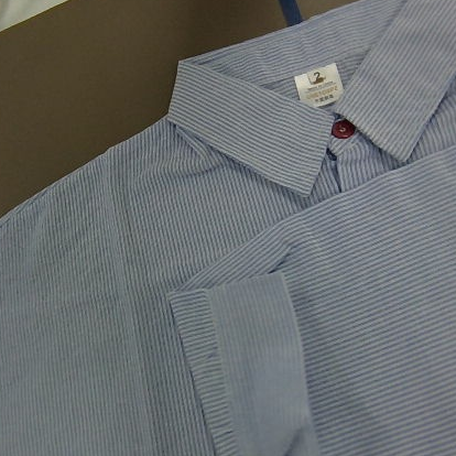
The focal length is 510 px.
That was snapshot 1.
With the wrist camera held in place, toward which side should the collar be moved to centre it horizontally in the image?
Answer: Left
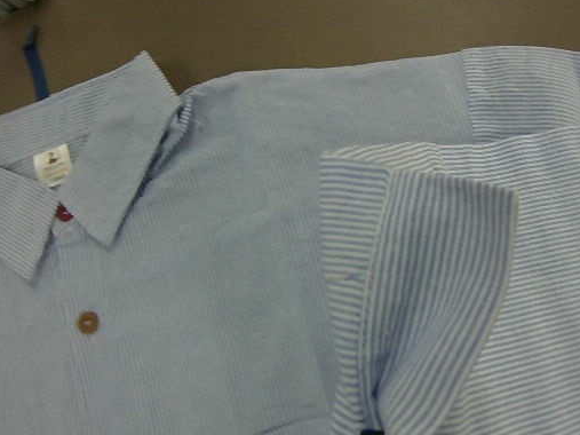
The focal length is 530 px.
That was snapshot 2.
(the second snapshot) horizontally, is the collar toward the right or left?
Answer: Left
